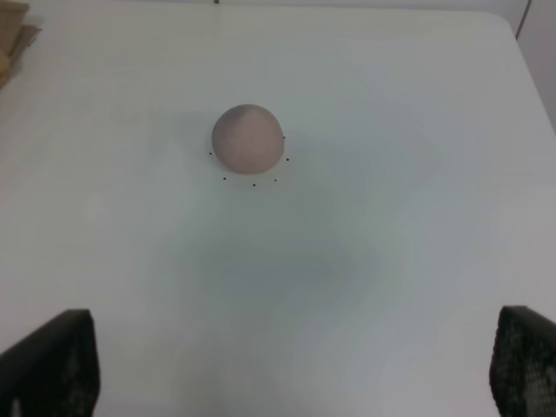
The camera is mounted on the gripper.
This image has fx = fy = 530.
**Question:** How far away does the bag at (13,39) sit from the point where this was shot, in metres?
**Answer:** roughly 0.564 metres

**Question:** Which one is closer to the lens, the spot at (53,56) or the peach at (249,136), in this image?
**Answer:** the peach at (249,136)

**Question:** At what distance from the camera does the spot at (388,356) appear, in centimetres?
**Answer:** roughly 38.9 centimetres

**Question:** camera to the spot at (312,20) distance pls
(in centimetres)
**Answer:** roughly 67.7 centimetres

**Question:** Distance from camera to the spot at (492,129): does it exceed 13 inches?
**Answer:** yes

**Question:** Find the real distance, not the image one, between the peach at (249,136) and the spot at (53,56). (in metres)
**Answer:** roughly 0.286 metres

